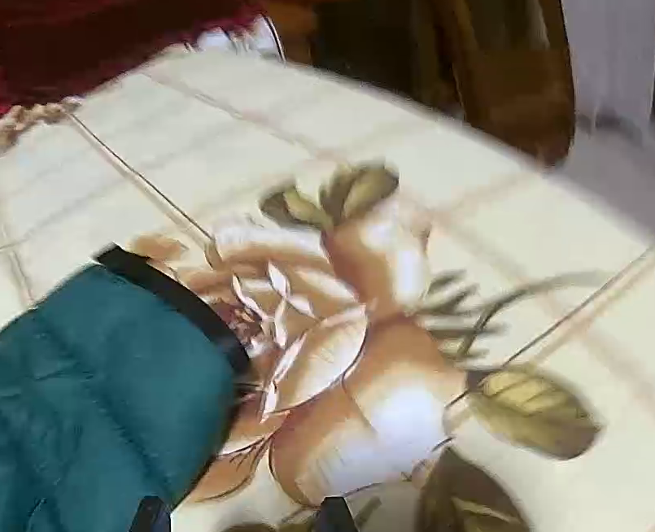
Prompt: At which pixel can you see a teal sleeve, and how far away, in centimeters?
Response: [67, 394], 17.7 cm

